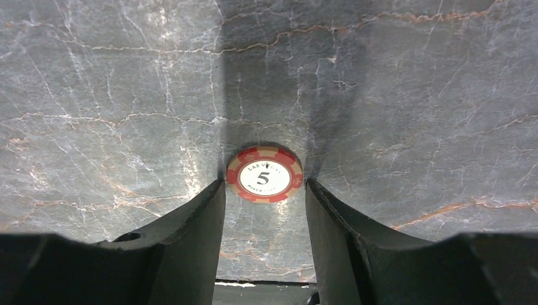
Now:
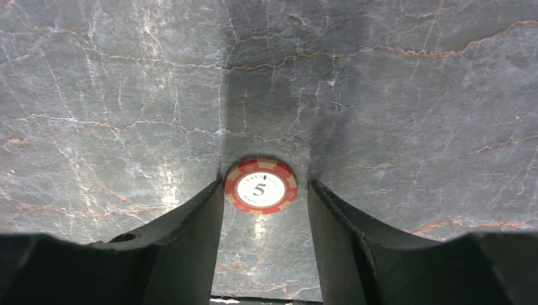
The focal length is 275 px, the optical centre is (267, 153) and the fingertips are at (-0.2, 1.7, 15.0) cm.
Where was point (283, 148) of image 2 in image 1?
[285, 133]
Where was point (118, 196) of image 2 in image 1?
[123, 189]
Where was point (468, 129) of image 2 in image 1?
[494, 102]
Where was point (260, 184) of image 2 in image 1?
[263, 172]
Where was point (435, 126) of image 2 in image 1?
[454, 101]
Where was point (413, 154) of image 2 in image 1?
[429, 133]
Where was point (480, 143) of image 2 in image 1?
[508, 117]
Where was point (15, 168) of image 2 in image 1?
[21, 166]
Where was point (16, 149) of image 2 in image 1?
[18, 148]
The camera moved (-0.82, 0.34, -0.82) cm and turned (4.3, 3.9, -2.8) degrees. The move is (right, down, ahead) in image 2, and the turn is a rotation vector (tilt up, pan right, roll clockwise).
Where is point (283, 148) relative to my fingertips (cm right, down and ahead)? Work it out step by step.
Same point in image 1: (285, 133)
Lens distortion: small
With the camera's turn undone = (285, 133) rotated by (-4.3, -3.9, 2.8) degrees = (267, 154)
Shift in x = 267 - 283 = -16 px
Pixels from centre = 267 - 267 = 0 px
Depth = (focal length × move right - pixels from centre × move ahead) / shift = (275 × (-0.82) - 0 × (-0.82)) / (-16) = (-225.5 - 0) / (-16) = -225.5 / (-16) = 14.1 cm
Right of the camera = (x - centre x) × depth / focal length = (283 - 267) × 14.1 / 275 = 0.8 cm
Down from the camera = (y - centre y) × depth / focal length = (148 - 153) × 14.1 / 275 = -0.3 cm
Offset = (right, down, depth) - fingertips = (0.8, -0.3, 14.1) - (-0.2, 1.7, 15.0) = (1.0, -2.0, -0.9) cm
Between the fingers? no
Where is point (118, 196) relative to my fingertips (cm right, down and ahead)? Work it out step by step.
Same point in image 1: (123, 189)
Lens distortion: small
With the camera's turn undone = (123, 189) rotated by (-4.3, -3.9, 2.8) degrees = (94, 204)
Shift in x = 94 - 118 = -24 px
Pixels from centre = 94 - 267 = -173 px
Depth = (focal length × move right - pixels from centre × move ahead) / shift = (275 × (-0.82) - (-173) × (-0.82)) / (-24) = (-225.5 - 141.86) / (-24) = -367.36 / (-24) = 15.3 cm
Right of the camera = (x - centre x) × depth / focal length = (118 - 267) × 15.3 / 275 = -8.3 cm
Down from the camera = (y - centre y) × depth / focal length = (196 - 153) × 15.3 / 275 = 2.4 cm
Offset = (right, down, depth) - fingertips = (-8.3, 2.4, 15.3) - (-0.2, 1.7, 15.0) = (-8.1, 0.7, 0.3) cm
Between the fingers? no
